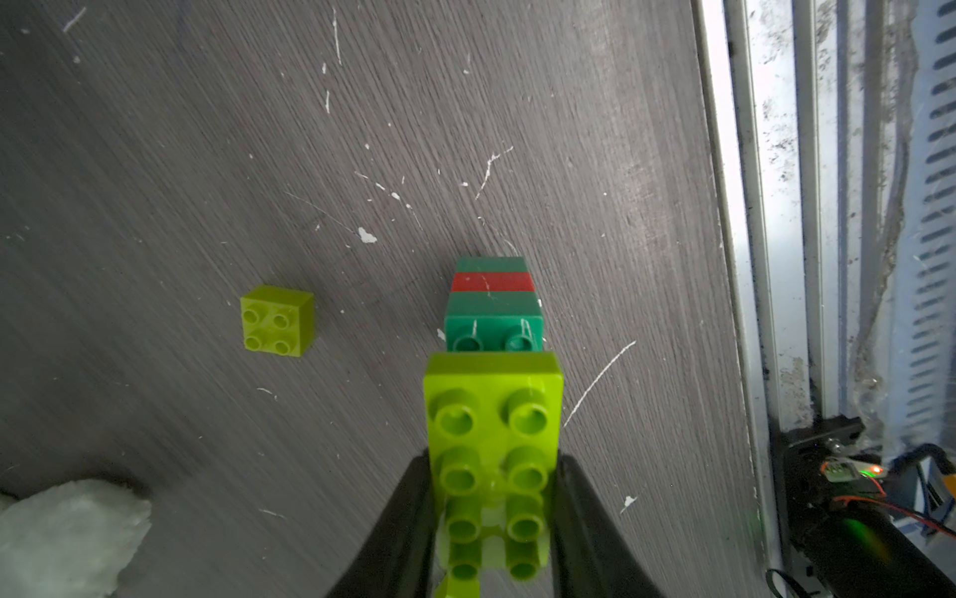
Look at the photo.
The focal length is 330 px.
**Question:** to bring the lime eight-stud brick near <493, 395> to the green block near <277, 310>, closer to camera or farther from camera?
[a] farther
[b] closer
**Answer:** a

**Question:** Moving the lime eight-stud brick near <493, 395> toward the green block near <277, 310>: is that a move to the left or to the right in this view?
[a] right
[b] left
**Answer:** b

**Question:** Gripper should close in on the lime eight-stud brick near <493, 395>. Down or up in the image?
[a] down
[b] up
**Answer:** b

